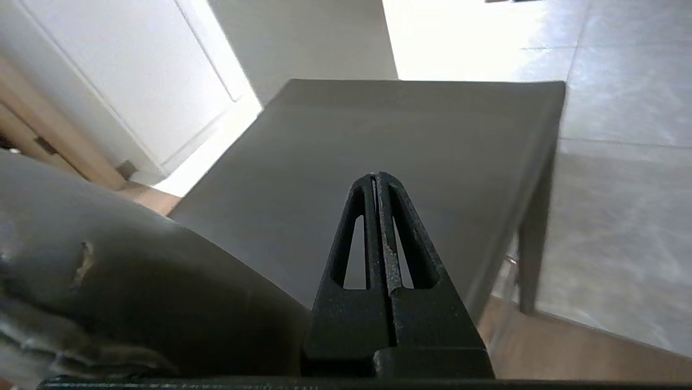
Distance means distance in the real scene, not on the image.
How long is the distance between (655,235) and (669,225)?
0.046 metres

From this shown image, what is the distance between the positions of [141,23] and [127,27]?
68mm

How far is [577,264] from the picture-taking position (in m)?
0.822

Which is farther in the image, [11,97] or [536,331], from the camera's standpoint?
[11,97]

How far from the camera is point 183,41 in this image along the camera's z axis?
1.624 metres

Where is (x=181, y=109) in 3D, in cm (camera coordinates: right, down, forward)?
(-83.0, -41.6, 167.9)

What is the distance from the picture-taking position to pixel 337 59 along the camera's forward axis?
3.102ft

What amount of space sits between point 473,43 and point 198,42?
4.461 ft

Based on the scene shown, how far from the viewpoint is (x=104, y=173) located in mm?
1640

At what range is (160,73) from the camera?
61.69 inches

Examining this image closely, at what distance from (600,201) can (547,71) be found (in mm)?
705

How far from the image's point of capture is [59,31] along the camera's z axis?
1.251 meters

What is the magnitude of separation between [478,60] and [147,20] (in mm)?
1478

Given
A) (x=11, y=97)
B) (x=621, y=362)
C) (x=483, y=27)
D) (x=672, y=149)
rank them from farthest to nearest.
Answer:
(x=483, y=27) > (x=11, y=97) > (x=672, y=149) > (x=621, y=362)

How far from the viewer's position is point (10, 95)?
1.376 m

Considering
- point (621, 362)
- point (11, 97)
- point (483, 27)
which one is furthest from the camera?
point (483, 27)

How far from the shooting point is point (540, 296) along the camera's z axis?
809mm

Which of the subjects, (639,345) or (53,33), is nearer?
(639,345)

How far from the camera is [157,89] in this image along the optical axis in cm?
157.2

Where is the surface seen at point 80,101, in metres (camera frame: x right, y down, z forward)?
(-1.147, -0.394, 1.442)

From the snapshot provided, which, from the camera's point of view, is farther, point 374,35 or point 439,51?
point 439,51

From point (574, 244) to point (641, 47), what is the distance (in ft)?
3.269

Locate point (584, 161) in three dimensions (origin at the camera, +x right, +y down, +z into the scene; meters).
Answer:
(0.692, -0.100, 1.029)
